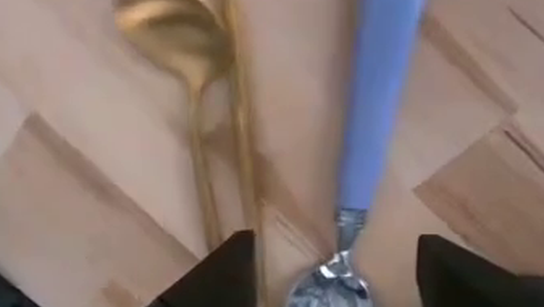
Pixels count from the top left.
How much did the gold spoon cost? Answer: I can't tell from the photo.
How far off is the blue-handled spoon at 376,67 from whoever took this picture? No need to be exact. Write numbers in words. Answer: sixteen centimetres
How far does the spot at pixel 346,78 lie from the point of view of this shot? No need to be exact. Write numbers in words. Answer: seventeen centimetres
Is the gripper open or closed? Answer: It's open.
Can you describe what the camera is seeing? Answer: A few utensils lie on a surface with a wood-plank pattern. On the left are a gold-coloured spoon and a thin gold-coloured stick or handle, and to their right is a utensil with a blue handle and a shiny silver end. Two dark gripper fingers show at the bottom of the view, which is a bit blurry.
If you stretched a string from the blue-handled spoon at 376,67 straight to the spot at pixel 31,33, how long would it be? No need to be exact. Write numbers in words. Answer: thirteen centimetres
What is the depth value of the spot at pixel 291,296? No need to be exact. Write numbers in words. Answer: twenty centimetres
